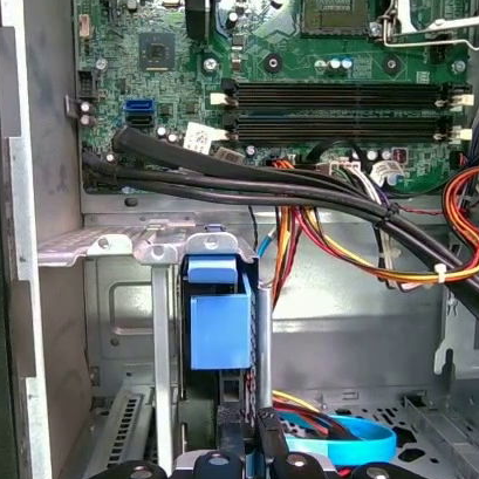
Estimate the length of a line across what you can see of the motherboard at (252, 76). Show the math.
True span: about 24.6 cm
Opposite edges: (77, 76), (466, 76)
Span in the image = 466 - 77 = 389 px
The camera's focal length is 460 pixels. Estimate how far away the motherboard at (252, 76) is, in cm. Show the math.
Distance = focal length * true span / span in the image = 460 * 24.6 / 389 = 29.1 cm
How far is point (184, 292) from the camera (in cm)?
16.2
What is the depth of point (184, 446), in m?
0.17
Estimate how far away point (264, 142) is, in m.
0.29
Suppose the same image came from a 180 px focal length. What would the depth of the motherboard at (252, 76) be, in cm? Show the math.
Distance = focal length * true span / span in the image = 180 * 24.6 / 389 = 11.4 cm
